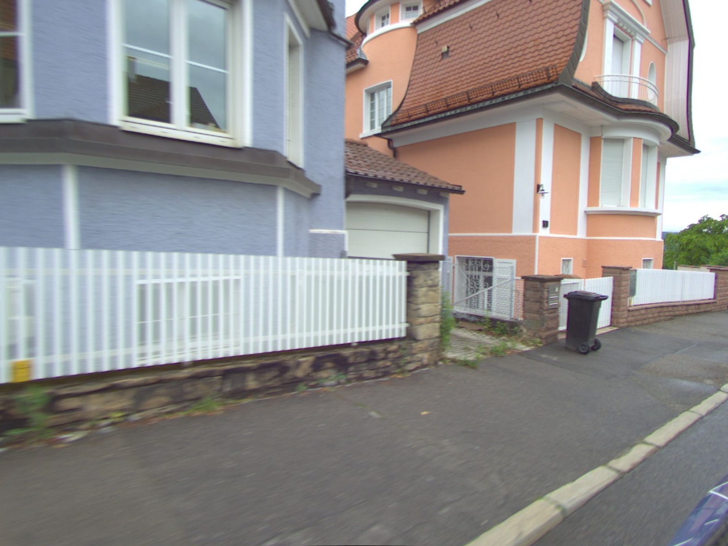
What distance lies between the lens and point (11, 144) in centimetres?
368

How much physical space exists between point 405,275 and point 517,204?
6.94 m

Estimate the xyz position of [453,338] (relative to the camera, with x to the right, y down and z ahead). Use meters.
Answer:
(1.45, 1.02, 7.32)

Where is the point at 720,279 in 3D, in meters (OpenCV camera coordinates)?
(11.48, 0.20, 14.63)

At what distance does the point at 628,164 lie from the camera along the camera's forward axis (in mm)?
12539

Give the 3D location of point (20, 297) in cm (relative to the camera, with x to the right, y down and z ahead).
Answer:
(-283, 19, 371)

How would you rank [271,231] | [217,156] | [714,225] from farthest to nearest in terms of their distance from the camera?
1. [714,225]
2. [271,231]
3. [217,156]

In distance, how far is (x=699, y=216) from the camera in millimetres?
62127

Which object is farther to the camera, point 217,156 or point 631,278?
point 631,278

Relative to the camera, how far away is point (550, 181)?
36.5ft

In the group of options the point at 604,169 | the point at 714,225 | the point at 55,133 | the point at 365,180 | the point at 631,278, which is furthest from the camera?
the point at 714,225

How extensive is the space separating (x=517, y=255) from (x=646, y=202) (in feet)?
17.3

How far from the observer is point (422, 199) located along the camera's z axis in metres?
8.57

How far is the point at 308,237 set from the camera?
6517 mm

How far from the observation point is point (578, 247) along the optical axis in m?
12.1

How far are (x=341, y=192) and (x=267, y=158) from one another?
2.08m

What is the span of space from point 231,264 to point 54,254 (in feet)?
4.86

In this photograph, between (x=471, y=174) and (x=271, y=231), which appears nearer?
(x=271, y=231)

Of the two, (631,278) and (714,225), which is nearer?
(631,278)

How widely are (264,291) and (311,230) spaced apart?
100 inches

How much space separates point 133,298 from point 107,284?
0.27 meters

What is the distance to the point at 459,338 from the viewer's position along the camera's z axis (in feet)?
23.8

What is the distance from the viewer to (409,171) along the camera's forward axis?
29.6 feet
